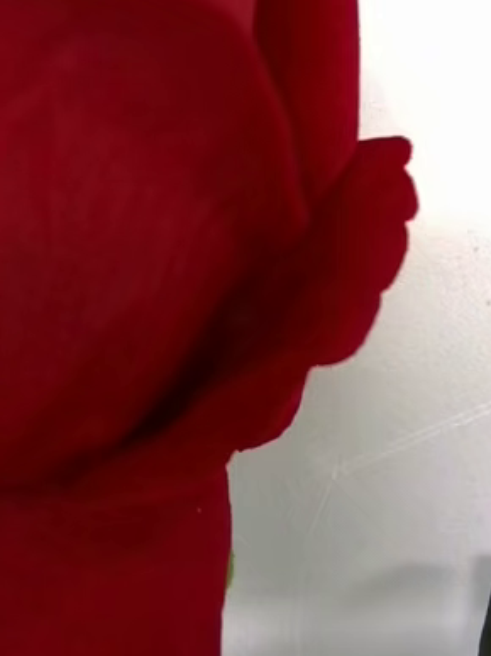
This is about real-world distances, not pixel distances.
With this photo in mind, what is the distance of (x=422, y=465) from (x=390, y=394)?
0.01 metres

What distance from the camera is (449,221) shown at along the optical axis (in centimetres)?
10.3

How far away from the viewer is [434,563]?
0.388 feet

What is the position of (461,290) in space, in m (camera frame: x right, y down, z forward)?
(0.033, -0.006, 0.106)

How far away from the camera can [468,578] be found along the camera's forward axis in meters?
0.12

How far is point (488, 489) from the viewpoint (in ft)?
0.38

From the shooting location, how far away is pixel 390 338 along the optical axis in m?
0.11

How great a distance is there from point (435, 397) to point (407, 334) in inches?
0.46

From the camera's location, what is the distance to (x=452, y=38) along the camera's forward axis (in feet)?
0.31

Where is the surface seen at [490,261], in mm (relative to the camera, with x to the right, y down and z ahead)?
(38, -10, 105)

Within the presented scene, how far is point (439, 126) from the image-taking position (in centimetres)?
9.9

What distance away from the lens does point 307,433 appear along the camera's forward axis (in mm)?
109

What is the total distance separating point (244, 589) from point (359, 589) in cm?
1.9

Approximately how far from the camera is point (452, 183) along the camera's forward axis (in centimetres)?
10.1

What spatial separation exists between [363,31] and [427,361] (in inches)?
2.03

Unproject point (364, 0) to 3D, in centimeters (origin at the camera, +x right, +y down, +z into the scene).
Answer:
(1.7, -4.7, 9.2)

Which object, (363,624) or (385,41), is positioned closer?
(385,41)

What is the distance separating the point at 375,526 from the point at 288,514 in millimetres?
15

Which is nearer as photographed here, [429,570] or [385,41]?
[385,41]
